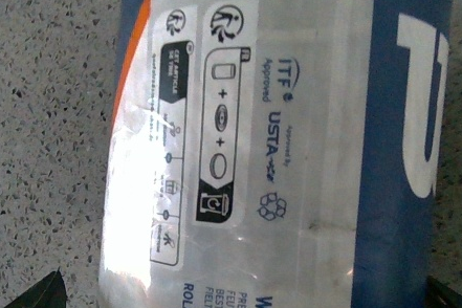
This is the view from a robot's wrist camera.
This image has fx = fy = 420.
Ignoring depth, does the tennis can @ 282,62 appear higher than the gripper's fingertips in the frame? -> Yes
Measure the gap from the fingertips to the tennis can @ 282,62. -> About 5.5 cm
